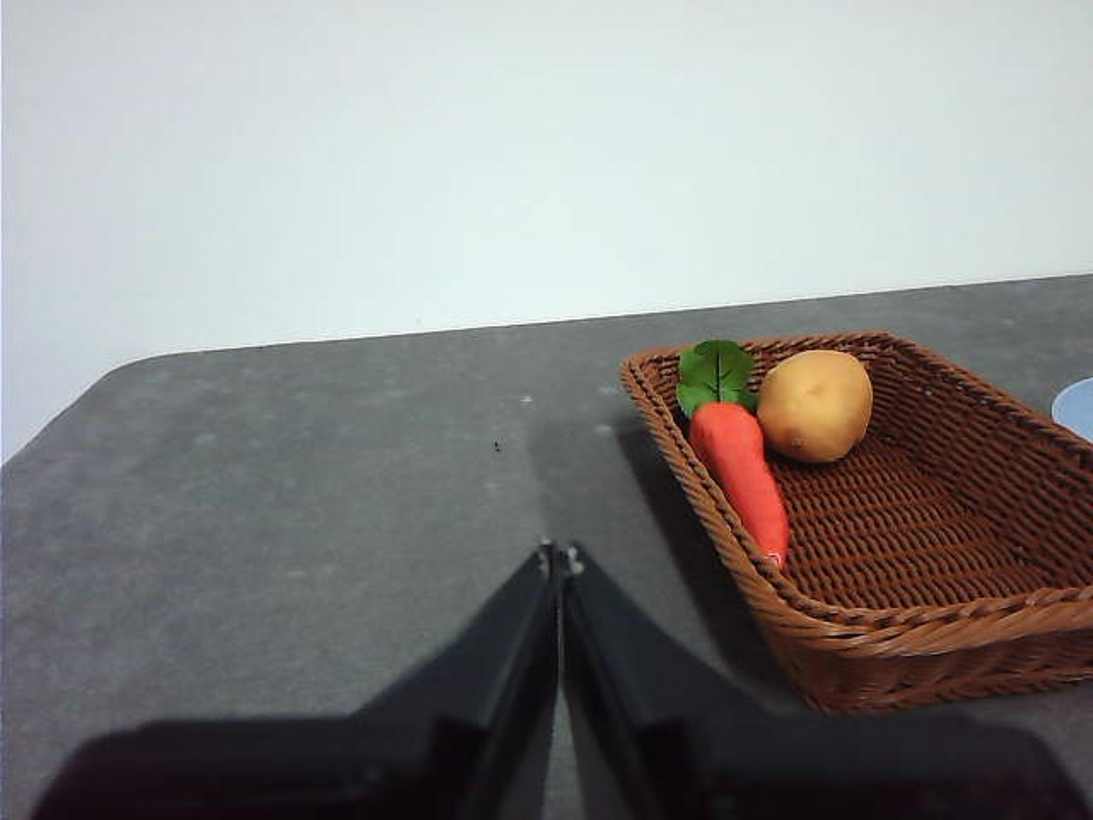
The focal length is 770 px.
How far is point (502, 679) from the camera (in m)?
0.09
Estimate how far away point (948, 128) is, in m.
0.78
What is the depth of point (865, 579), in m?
0.36
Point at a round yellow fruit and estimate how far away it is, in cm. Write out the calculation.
Location: (813, 393)
Endpoints: (759, 406), (871, 406)
Size in the image = 871 - 759 = 112 px
True size: about 6.3 cm
Distance from the camera = focal length * true size / size in the image = 770 * 6.3 / 112 = 43.3 cm
